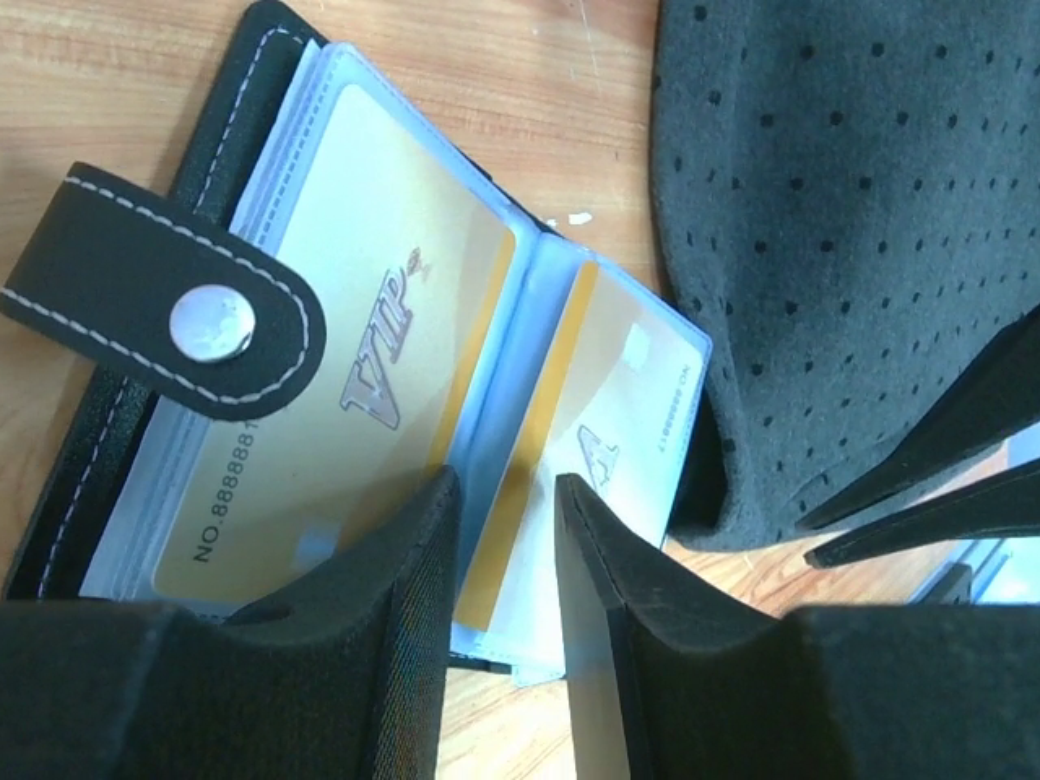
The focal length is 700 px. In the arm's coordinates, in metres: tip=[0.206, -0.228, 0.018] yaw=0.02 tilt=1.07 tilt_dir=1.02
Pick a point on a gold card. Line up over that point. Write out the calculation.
Gold card: pixel (395, 244)
Spot straight below the gripper: (503, 484)
Offset right in the picture ≈ -0.028 m
Offset up in the picture ≈ 0.047 m
Picture right, in the arm's axes = (cos(yaw), sin(yaw)) = (cos(0.02), sin(0.02)) = (1.000, 0.020)
Picture up, in the arm's axes = (-sin(yaw), cos(yaw)) = (-0.020, 1.000)
Move = offset right × picture right + offset up × picture up = -0.028 × (1.000, 0.020) + 0.047 × (-0.020, 1.000) = (-0.029, 0.046) m
New position = tip + move = (0.206, -0.228) + (-0.029, 0.046) = (0.177, -0.182) m
Distance to move = √((-0.029)² + 0.046²) = 0.054 m
Lined up before moving (within 0.02 m)? 0.054 ≥ 0.02, so no
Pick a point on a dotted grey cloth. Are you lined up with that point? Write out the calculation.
Dotted grey cloth: pixel (883, 130)
Spot straight below the gripper: (503, 484)
Offset right in the picture ≈ 0.141 m
Offset up in the picture ≈ 0.103 m
Picture right, in the arm's axes = (cos(yaw), sin(yaw)) = (cos(0.02), sin(0.02)) = (1.000, 0.020)
Picture up, in the arm's axes = (-sin(yaw), cos(yaw)) = (-0.020, 1.000)
Move = offset right × picture right + offset up × picture up = 0.141 × (1.000, 0.020) + 0.103 × (-0.020, 1.000) = (0.139, 0.106) m
New position = tip + move = (0.206, -0.228) + (0.139, 0.106) = (0.345, -0.122) m
Distance to move = √(0.139² + 0.106²) = 0.175 m
Lined up (within 0.02 m)? 0.175 ≥ 0.02, so no
